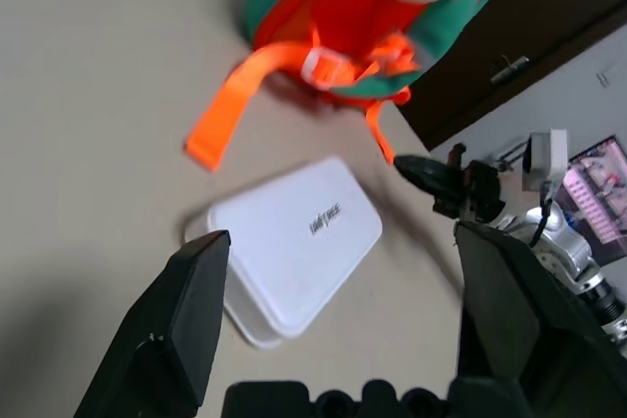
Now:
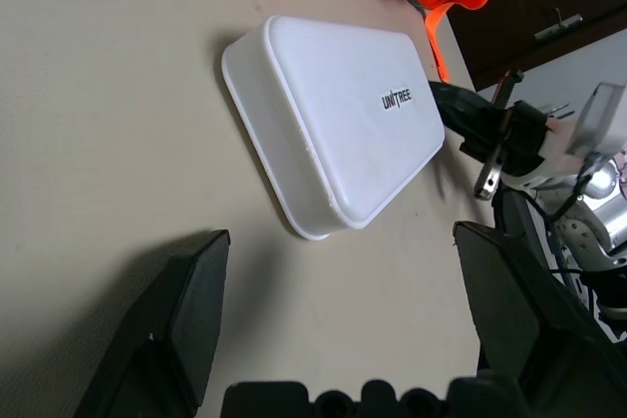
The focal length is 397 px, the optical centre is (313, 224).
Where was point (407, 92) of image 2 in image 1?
[336, 206]
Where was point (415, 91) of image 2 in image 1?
[345, 202]
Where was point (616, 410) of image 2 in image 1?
on the gripper
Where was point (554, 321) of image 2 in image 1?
on the gripper
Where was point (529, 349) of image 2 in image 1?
on the gripper
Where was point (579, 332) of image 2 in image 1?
on the gripper
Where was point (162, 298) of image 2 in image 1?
on the gripper
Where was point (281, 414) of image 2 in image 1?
on the gripper
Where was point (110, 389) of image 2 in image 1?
on the gripper
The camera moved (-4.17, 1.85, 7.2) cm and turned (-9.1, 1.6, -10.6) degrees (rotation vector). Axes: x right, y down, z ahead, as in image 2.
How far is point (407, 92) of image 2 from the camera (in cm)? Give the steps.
Match in image 1: (336, 206)
Lens distortion: small
With the camera's turn undone = (336, 206) rotated by (9.1, -1.6, 10.6) degrees = (334, 146)
Disparity in x = 334 - 407 = -73 px
Pixels from centre = 334 - 313 = 21 px
Depth = (focal length * move right - pixels from centre * move ahead) / disparity = (397 * (-4.17) - 21 * 7.2) / (-73) = (-1655.49 - 151.2) / (-73) = -1806.69 / (-73) = 24.7 cm
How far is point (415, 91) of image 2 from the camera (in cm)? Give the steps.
Match in image 1: (345, 202)
Lens distortion: small
With the camera's turn undone = (345, 202) rotated by (9.1, -1.6, 10.6) degrees = (344, 144)
Disparity in x = 344 - 415 = -71 px
Pixels from centre = 344 - 313 = 31 px
Depth = (focal length * move right - pixels from centre * move ahead) / disparity = (397 * (-4.17) - 31 * 7.2) / (-71) = (-1655.49 - 223.2) / (-71) = -1878.69 / (-71) = 26.5 cm
